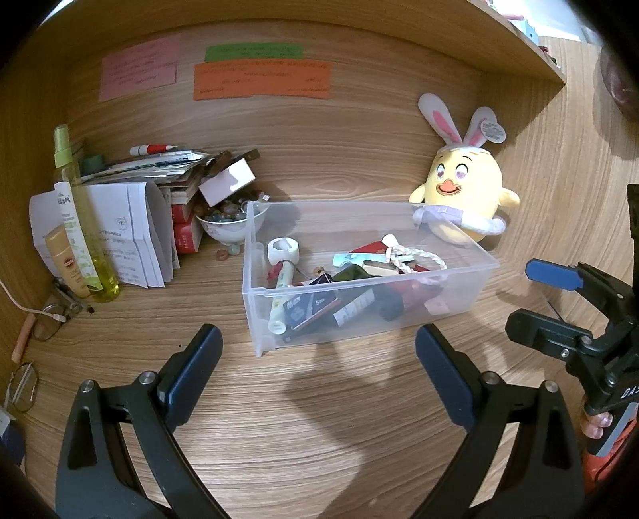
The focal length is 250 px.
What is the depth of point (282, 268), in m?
0.271
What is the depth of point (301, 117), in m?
0.336
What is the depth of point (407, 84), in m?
0.330
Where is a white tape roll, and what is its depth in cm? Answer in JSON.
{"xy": [282, 248], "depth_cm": 31.0}
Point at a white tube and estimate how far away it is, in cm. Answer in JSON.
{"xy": [280, 304], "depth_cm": 16.7}
